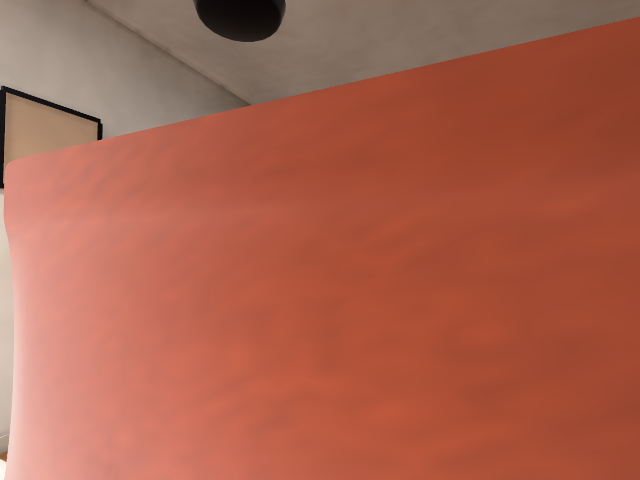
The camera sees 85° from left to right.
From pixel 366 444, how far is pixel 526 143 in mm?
189

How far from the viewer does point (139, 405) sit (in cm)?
28.5

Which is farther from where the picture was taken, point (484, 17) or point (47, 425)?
point (484, 17)

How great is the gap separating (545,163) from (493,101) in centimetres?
4.5

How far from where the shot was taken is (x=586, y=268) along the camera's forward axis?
16.5 cm

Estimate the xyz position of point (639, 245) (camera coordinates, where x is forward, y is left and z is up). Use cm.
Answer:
(15.9, -14.4, -0.2)

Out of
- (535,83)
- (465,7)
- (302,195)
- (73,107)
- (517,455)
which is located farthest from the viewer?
(465,7)

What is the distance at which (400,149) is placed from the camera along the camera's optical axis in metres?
0.222

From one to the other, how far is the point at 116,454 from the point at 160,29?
3.413 meters

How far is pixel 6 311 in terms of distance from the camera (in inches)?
82.78

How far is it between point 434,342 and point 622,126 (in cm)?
14.3

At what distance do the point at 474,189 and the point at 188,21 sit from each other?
3.300 meters

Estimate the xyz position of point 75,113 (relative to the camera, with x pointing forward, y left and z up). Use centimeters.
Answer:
(244.1, 169.6, 87.7)

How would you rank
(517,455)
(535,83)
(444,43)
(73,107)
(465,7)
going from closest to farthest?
1. (517,455)
2. (535,83)
3. (73,107)
4. (465,7)
5. (444,43)

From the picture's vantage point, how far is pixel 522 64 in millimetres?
194

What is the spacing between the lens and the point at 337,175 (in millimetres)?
240

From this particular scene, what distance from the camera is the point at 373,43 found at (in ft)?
10.143

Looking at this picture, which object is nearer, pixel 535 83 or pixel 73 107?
pixel 535 83

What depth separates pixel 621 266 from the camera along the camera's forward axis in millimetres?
160

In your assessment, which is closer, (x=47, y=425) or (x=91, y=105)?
(x=47, y=425)

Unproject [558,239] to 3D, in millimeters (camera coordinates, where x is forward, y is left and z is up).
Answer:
(173, -117, 0)

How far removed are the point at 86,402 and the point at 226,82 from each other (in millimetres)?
3999

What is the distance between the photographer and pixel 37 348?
1.196 ft
